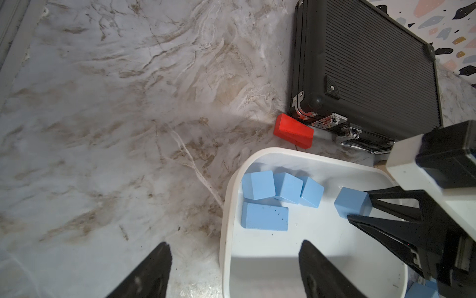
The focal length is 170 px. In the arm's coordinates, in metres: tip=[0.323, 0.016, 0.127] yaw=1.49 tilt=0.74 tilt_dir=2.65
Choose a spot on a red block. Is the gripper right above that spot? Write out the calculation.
Red block: at (293, 131)
Spot straight below the gripper: (202, 217)
Error right in the image ≈ 0.126 m
Error up in the image ≈ 0.108 m
Image right, in the arm's axes = (cos(yaw), sin(yaw)) = (cos(1.49), sin(1.49)) = (0.081, 0.997)
Image up, in the arm's axes = (-sin(yaw), cos(yaw)) = (-0.997, 0.081)
Move = error right × image right + error up × image up = 0.126 × (0.081, 0.997) + 0.108 × (-0.997, 0.081) = (-0.097, 0.134) m
Target = tip + move = (0.323, 0.016) + (-0.097, 0.134) = (0.226, 0.150) m
Distance to move = √((-0.097)² + 0.134²) = 0.165 m
Lined up (within 0.02 m)? 0.165 ≥ 0.02, so no
